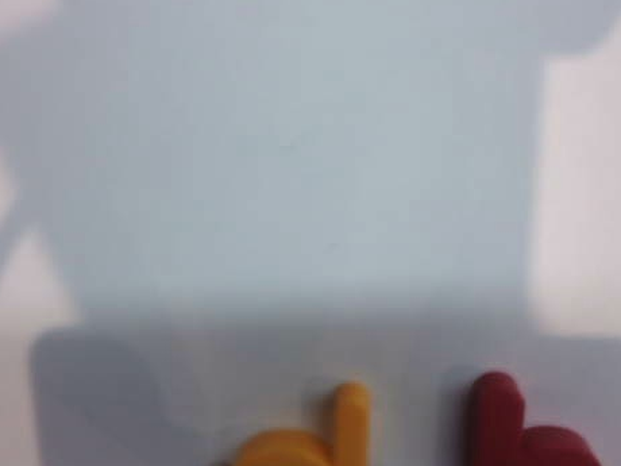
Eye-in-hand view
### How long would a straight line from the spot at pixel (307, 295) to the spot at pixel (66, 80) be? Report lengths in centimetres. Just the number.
4.6

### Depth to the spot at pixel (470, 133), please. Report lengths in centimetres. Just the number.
8.6

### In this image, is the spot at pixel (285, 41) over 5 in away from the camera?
no

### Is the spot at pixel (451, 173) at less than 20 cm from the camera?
yes

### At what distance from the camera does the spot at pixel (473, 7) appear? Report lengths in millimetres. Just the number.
83

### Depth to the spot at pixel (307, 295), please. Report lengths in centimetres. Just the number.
9.3

